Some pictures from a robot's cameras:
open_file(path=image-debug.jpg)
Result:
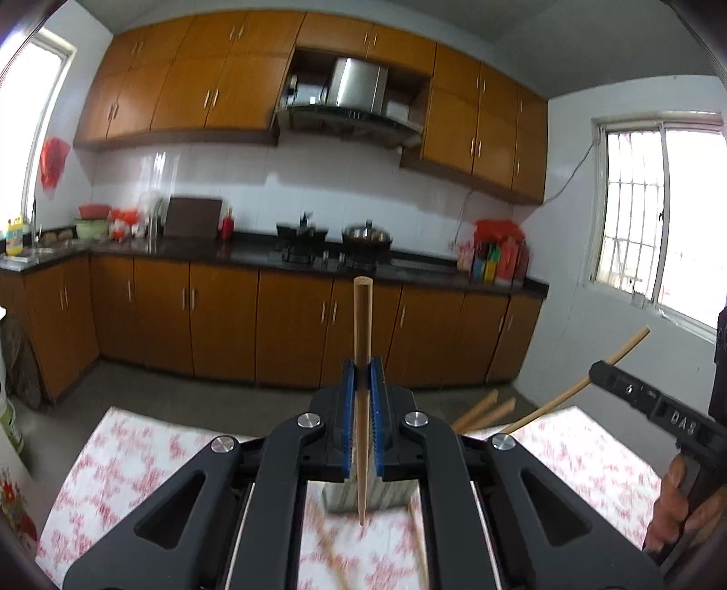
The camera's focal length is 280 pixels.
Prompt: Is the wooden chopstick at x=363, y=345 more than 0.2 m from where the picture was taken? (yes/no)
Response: No

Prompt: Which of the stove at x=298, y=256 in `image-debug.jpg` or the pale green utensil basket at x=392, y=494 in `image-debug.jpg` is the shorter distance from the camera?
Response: pale green utensil basket

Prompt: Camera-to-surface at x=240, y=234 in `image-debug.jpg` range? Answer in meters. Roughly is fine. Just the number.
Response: 1.7

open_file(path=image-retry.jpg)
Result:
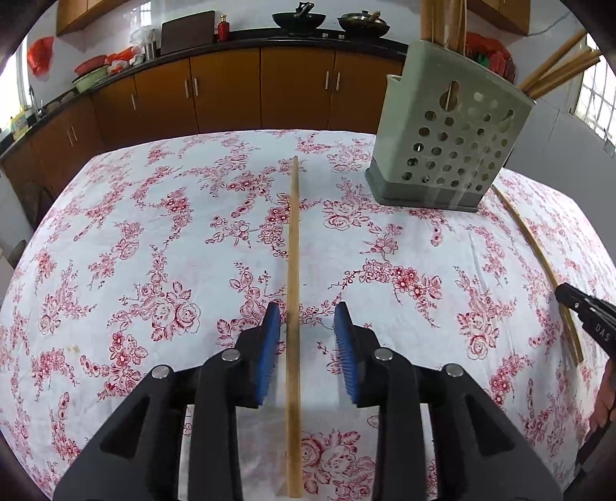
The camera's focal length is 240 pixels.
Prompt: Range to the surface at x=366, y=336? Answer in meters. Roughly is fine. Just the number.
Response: 0.1

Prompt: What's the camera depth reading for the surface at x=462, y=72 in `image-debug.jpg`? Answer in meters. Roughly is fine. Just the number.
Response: 1.4

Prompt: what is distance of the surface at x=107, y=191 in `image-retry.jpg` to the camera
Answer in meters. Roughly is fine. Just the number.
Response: 0.2

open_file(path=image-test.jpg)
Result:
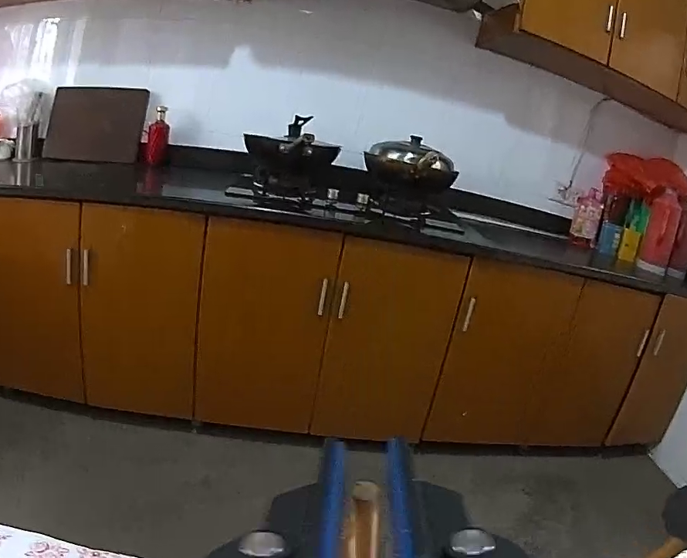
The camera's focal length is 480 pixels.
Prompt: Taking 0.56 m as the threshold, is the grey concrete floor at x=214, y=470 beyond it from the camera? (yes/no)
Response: Yes

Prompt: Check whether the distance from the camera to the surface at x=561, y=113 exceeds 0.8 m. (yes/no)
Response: Yes

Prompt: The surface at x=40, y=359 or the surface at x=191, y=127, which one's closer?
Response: surface at x=40, y=359

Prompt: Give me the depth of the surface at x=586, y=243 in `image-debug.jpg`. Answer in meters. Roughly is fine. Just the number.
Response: 1.4

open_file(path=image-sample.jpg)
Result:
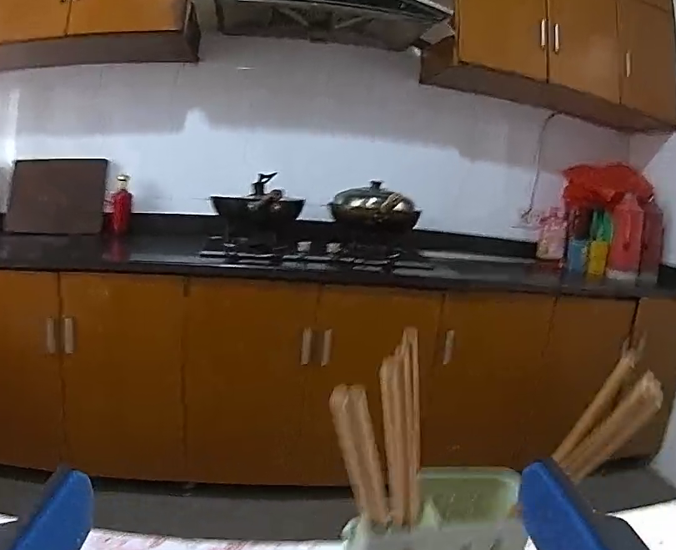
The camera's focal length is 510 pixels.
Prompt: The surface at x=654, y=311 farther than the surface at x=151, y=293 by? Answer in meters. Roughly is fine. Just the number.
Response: 0.3

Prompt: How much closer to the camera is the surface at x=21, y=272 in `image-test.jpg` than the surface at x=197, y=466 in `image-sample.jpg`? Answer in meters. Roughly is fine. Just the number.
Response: 0.3

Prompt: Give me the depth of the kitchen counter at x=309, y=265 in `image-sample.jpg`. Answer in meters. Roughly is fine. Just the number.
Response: 1.5

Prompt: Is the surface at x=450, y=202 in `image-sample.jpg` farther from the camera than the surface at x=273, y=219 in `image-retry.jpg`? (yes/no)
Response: Yes

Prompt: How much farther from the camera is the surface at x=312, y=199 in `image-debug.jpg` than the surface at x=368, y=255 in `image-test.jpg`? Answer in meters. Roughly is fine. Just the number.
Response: 0.5

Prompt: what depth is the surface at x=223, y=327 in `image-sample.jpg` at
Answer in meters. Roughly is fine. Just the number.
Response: 1.4

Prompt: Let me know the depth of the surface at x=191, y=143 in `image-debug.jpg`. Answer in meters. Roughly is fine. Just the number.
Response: 1.5

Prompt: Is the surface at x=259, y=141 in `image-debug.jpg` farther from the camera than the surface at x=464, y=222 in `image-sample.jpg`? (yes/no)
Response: No

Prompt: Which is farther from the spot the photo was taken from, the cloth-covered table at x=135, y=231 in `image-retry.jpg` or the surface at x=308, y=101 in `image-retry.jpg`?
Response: surface at x=308, y=101 in `image-retry.jpg`

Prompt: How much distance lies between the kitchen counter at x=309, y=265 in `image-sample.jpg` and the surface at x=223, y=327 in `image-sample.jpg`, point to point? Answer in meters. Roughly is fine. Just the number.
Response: 0.3

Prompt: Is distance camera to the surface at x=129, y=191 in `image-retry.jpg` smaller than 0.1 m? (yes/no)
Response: No

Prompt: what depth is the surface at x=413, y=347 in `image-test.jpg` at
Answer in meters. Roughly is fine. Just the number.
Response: 1.4

